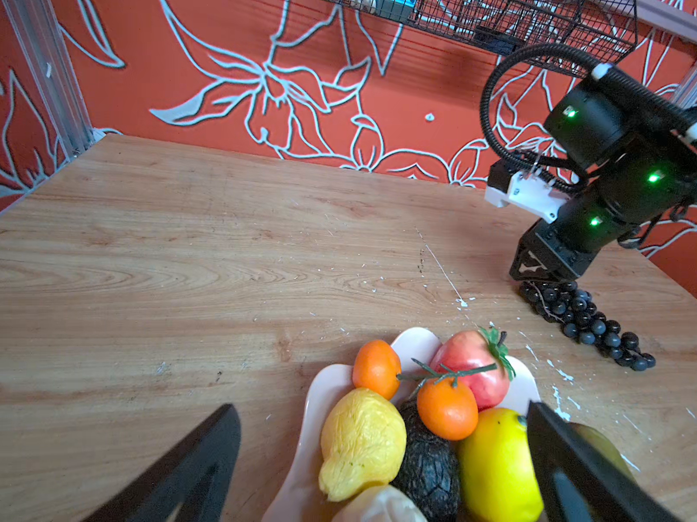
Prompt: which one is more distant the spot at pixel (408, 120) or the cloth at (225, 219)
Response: not in frame

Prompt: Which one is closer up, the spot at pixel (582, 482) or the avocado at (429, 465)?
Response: spot at pixel (582, 482)

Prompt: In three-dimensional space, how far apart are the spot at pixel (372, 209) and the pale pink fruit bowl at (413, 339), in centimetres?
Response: 31.8

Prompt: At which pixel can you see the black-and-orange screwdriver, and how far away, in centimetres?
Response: not in frame

